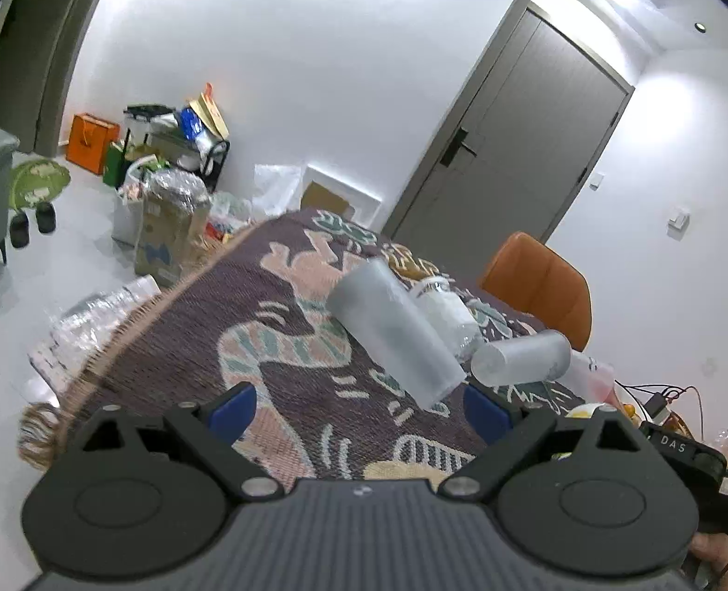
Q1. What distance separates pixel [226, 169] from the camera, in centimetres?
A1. ~179.4 cm

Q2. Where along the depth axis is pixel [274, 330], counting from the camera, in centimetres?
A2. ~32.1 cm

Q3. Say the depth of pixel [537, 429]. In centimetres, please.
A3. ~7.8 cm

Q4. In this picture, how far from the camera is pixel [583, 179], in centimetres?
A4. ~163.7 cm

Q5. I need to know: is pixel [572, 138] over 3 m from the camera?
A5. No

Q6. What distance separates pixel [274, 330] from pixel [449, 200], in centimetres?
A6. ~167.8 cm

